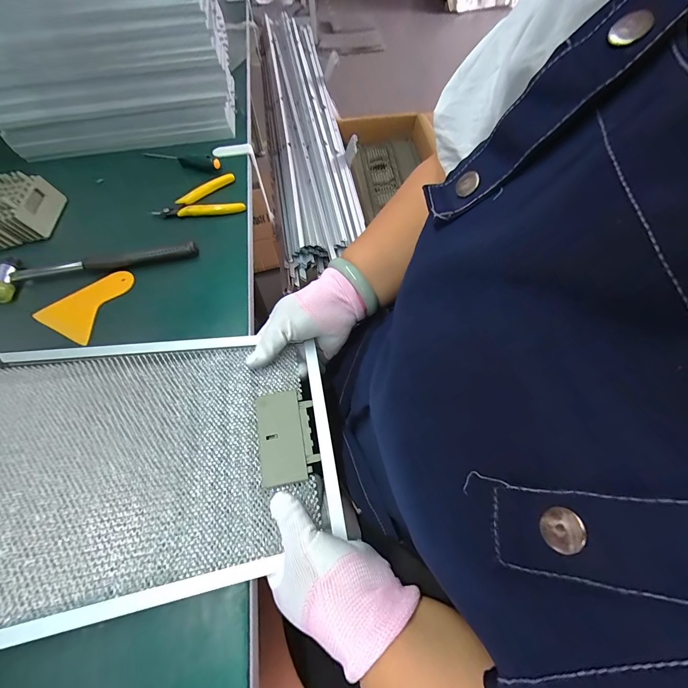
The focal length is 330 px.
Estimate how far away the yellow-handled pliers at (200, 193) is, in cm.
48.0
